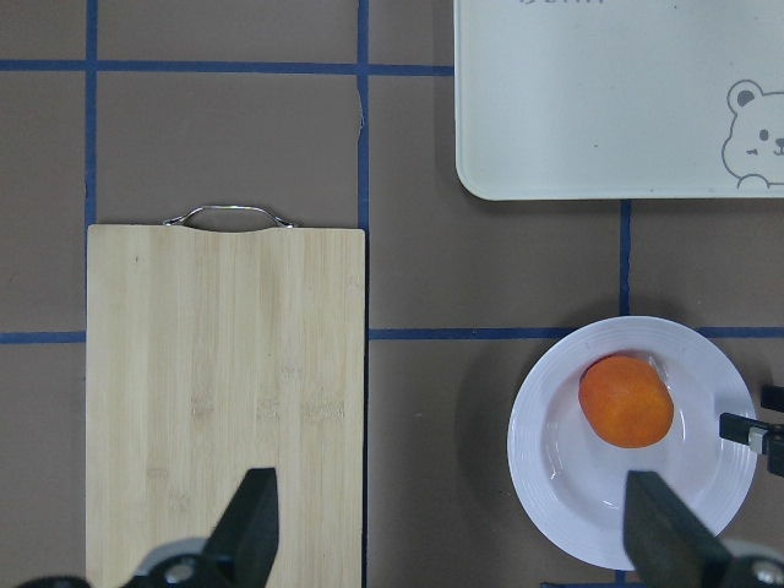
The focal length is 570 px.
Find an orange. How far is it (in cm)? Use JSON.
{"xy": [627, 407], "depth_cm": 45.3}
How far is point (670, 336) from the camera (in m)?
0.494
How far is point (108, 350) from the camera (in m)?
0.495
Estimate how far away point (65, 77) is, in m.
0.499
